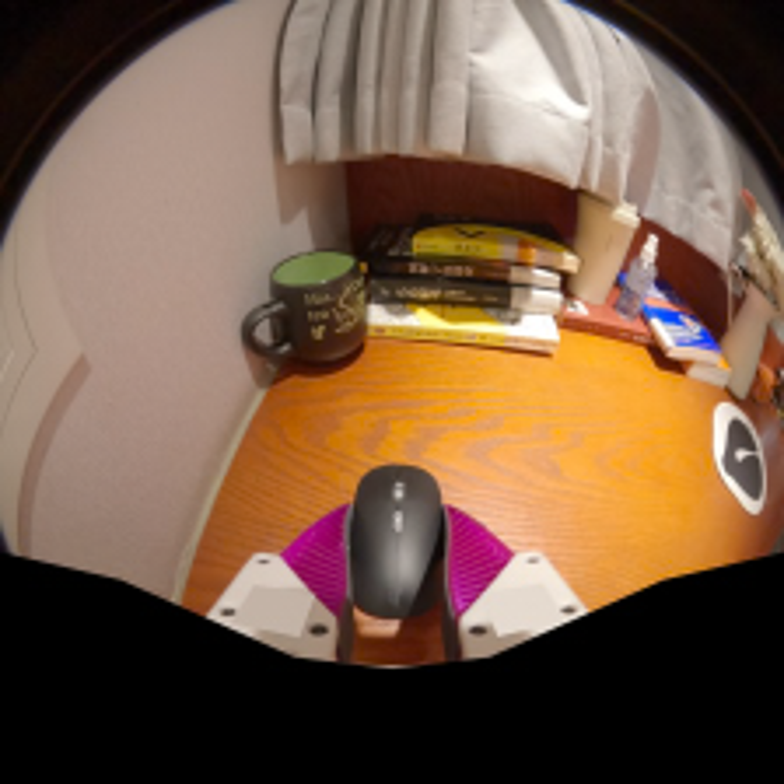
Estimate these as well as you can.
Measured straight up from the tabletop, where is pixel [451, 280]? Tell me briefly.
Pixel [451, 280] is 56 millimeters above the tabletop.
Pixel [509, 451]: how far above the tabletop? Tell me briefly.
Relative to the tabletop, the height of pixel [509, 451] is 0 millimeters.
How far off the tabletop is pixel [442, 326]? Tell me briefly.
Measured up from the tabletop, pixel [442, 326] is at 22 millimeters.
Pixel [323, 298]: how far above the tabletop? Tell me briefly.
Relative to the tabletop, the height of pixel [323, 298] is 86 millimeters.
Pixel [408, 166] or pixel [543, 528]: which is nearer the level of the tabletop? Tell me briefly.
The one that's lower is pixel [543, 528].
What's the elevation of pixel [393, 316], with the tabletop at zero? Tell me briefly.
Pixel [393, 316] is 22 millimeters above the tabletop.
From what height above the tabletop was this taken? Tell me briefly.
The camera is 207 millimeters above the tabletop.
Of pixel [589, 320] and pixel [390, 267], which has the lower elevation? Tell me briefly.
Of pixel [589, 320] and pixel [390, 267], pixel [589, 320] is lower.
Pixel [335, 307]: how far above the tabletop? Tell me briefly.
Pixel [335, 307] is 74 millimeters above the tabletop.
